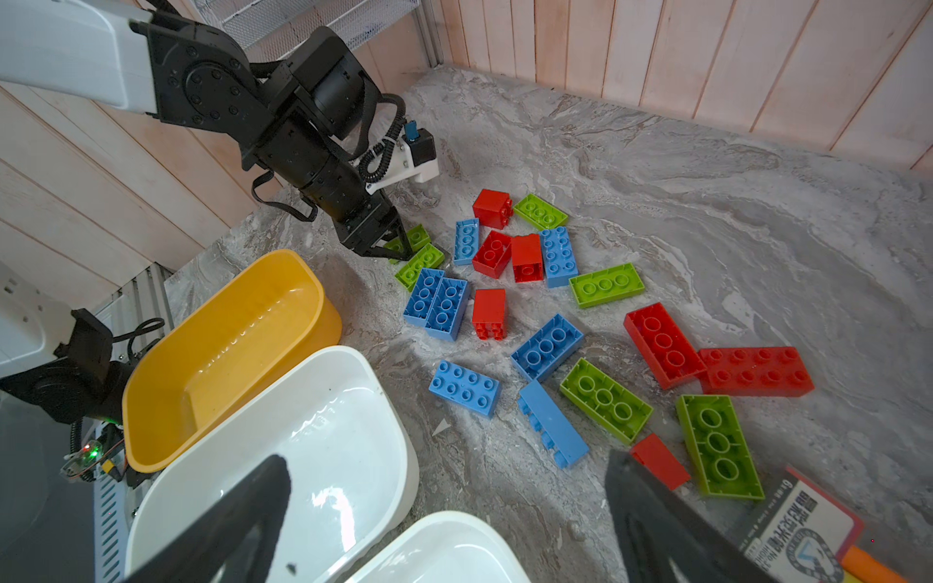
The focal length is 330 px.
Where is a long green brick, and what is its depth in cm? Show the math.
Pixel: (613, 284)
Edge pixels: (574, 294), (639, 277)
Size in the image = sqrt((639 - 574)**2 + (294 - 277)**2) = 67 px
Actual size ~ 6.6 cm
Distance = focal length * actual size / size in the image = 330 * 6.6 / 67 = 32.5 cm
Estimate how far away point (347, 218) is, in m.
0.36
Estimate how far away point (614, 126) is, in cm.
47.1
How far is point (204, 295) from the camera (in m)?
0.54
